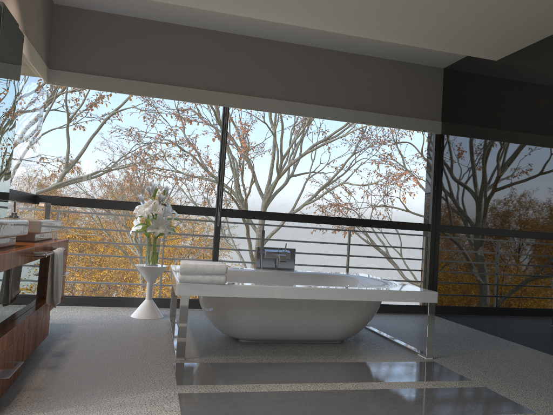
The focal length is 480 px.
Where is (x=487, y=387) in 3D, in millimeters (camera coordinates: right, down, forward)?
(1322, 1156, 3003)

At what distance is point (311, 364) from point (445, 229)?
9.88 feet

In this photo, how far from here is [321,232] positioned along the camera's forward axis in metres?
7.06

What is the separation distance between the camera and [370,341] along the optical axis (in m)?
4.06

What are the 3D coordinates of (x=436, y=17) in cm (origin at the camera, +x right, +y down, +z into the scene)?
(136, -158, 407)

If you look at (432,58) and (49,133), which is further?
(49,133)

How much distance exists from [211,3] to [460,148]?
10.3 ft

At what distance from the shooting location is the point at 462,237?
5.27 m

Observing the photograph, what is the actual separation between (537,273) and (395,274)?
11.1 feet

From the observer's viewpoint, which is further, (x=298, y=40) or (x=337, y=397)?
(x=298, y=40)

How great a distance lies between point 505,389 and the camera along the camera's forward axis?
2.97 meters

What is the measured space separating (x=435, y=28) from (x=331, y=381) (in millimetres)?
3181

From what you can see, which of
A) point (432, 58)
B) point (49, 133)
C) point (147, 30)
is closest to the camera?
point (147, 30)

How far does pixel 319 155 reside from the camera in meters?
7.33

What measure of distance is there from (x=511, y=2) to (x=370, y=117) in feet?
6.82

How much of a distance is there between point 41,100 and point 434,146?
5.07 meters

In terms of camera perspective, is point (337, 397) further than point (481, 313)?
No

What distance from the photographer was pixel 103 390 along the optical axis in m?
2.51

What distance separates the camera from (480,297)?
16.1 feet

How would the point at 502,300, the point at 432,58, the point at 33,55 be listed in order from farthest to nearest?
the point at 432,58, the point at 502,300, the point at 33,55

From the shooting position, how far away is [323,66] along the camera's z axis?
18.0 ft

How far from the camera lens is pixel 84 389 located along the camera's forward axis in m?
2.51

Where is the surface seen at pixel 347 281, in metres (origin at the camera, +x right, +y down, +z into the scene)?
(0.68, 0.75, 4.57)
